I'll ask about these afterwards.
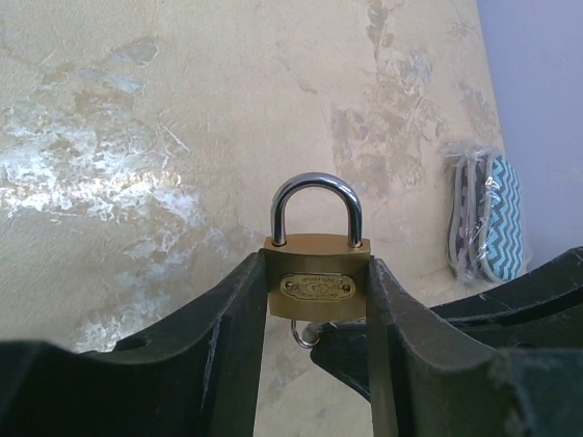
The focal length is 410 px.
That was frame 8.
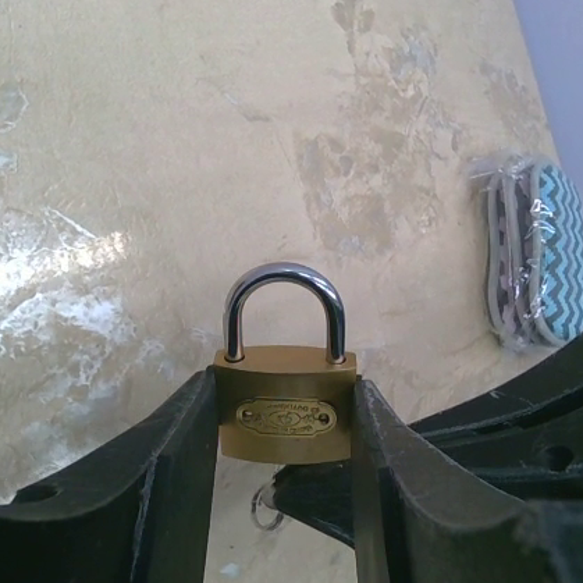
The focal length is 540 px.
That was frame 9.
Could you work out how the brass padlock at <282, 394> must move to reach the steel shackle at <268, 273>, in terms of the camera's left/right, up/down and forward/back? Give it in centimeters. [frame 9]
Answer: 0.3cm left, 3.1cm up, 0.9cm back.
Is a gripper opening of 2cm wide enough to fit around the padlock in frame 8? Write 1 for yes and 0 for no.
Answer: 0
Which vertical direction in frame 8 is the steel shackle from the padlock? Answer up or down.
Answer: Up.
